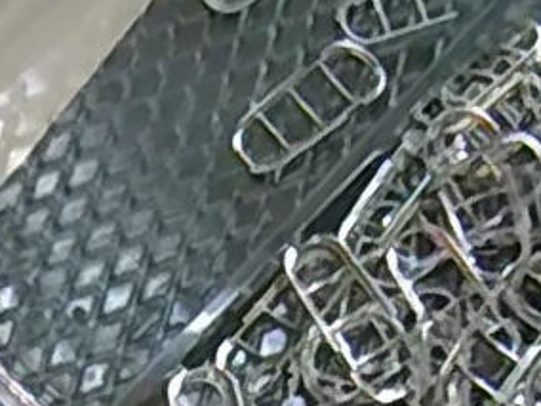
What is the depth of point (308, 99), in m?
0.359
